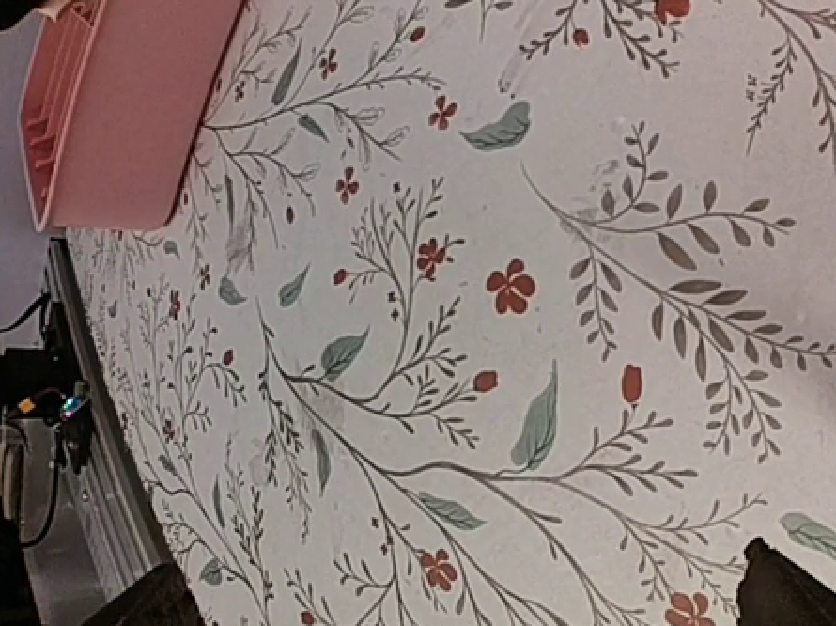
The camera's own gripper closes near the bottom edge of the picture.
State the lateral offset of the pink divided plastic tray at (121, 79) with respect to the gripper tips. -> Left: 186 mm
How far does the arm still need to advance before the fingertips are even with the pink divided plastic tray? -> About 262 mm
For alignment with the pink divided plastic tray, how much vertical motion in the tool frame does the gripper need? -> Up: 53 mm
